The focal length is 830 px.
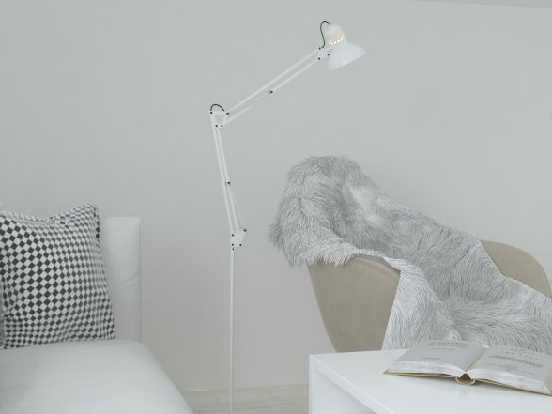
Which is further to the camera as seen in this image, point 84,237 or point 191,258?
point 191,258

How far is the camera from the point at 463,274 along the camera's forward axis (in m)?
2.82

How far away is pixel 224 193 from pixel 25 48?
1133 millimetres

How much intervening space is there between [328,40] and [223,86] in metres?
0.82

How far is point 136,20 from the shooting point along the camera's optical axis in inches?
127

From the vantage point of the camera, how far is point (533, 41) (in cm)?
376

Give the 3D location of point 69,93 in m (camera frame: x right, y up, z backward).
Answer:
(-0.80, 0.44, -3.16)

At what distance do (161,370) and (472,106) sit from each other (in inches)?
82.3

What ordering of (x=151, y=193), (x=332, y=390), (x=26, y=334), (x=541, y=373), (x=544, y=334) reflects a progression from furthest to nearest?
(x=151, y=193), (x=544, y=334), (x=26, y=334), (x=332, y=390), (x=541, y=373)

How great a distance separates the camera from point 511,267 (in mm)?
2773

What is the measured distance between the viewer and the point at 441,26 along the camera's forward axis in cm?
362

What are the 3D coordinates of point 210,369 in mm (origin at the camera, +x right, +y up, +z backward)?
(-268, -663, -3408)

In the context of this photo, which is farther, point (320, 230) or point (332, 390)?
point (320, 230)

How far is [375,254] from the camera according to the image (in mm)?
2403

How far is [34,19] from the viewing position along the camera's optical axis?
3101 millimetres

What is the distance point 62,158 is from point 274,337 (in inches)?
44.9

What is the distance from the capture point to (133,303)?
2.58 metres

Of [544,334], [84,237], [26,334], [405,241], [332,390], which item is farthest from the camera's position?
[405,241]

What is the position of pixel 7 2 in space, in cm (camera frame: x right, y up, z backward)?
(-101, 77, -307)

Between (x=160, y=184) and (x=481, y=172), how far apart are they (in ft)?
4.69

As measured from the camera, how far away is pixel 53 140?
3.15 meters

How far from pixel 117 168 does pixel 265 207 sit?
63 centimetres

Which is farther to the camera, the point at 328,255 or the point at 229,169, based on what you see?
the point at 229,169
